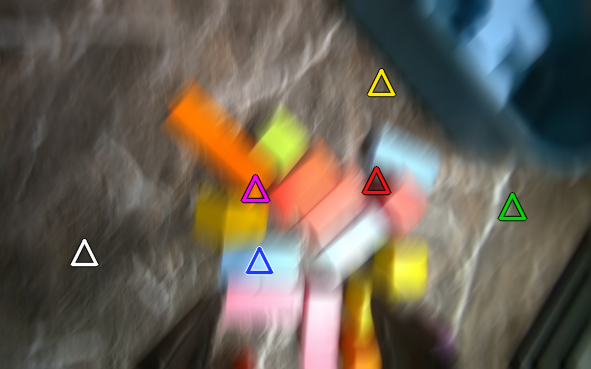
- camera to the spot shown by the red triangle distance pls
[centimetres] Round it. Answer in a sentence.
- The spot shown by the red triangle appears at a camera distance of 19cm.
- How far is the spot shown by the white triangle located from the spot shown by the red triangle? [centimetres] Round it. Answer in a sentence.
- The 3D distance between the spot shown by the white triangle and the spot shown by the red triangle comes to 24cm.
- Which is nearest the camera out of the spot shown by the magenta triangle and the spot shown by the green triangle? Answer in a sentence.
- Of the spot shown by the magenta triangle and the spot shown by the green triangle, the lower depth value goes to the spot shown by the magenta triangle.
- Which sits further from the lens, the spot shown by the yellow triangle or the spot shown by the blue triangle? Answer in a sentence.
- Looking at the spot shown by the blue triangle and the spot shown by the yellow triangle, the one further back is the spot shown by the yellow triangle.
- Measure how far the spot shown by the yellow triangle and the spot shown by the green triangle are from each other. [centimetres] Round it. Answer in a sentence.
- A straight line from the spot shown by the yellow triangle to the spot shown by the green triangle would be 18cm long.
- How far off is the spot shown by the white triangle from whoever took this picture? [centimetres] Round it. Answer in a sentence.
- The distance from the camera to the spot shown by the white triangle comes out to 16cm.
